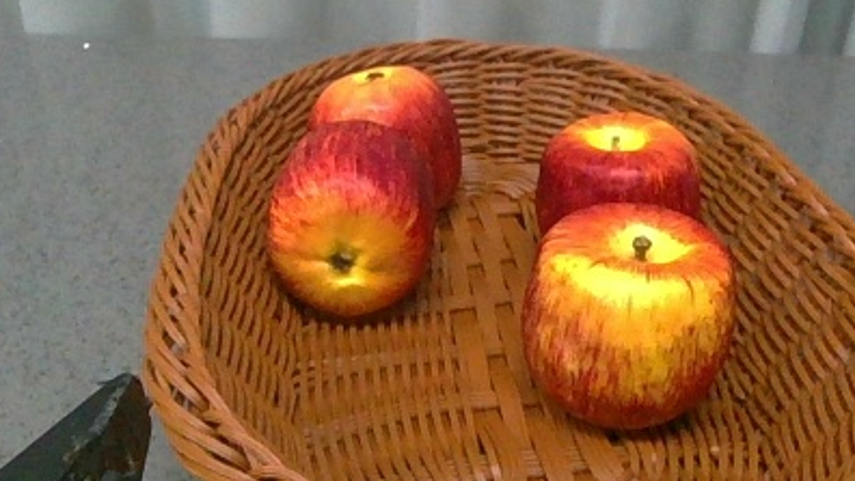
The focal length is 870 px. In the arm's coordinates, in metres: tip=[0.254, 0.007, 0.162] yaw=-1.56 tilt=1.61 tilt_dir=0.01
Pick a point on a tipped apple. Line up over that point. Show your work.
Tipped apple: at (350, 221)
Where the gripper would land: below the picture
Error right in the picture ≈ -0.031 m
Error up in the picture ≈ 0.193 m
Picture right, in the arm's axes = (cos(yaw), sin(yaw)) = (cos(-1.56), sin(-1.56)) = (0.011, -1.000)
Picture up, in the arm's axes = (-sin(yaw), cos(yaw)) = (1.000, 0.011)
Move = error right * picture right + error up * picture up = -0.031 * (0.011, -1.000) + 0.193 * (1.000, 0.011) = (0.193, 0.033) m
New position = tip + move = (0.254, 0.007) + (0.193, 0.033) = (0.447, 0.040) m
Length of the move = sqrt(0.193^2 + 0.033^2) = 0.196 m
Lined up before moving (within 0.02 m)? 0.196 >= 0.02, so no
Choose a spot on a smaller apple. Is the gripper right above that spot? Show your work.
Smaller apple: at (616, 165)
Where the gripper would land: below the picture
Error right in the picture ≈ 0.068 m
Error up in the picture ≈ 0.219 m
Picture right, in the arm's axes = (cos(yaw), sin(yaw)) = (cos(-1.56), sin(-1.56)) = (0.011, -1.000)
Picture up, in the arm's axes = (-sin(yaw), cos(yaw)) = (1.000, 0.011)
Move = error right * picture right + error up * picture up = 0.068 * (0.011, -1.000) + 0.219 * (1.000, 0.011) = (0.220, -0.066) m
New position = tip + move = (0.254, 0.007) + (0.220, -0.066) = (0.474, -0.059) m
Length of the move = sqrt(0.220^2 + (-0.066)^2) = 0.230 m
Lined up (within 0.02 m)? 0.230 >= 0.02, so no
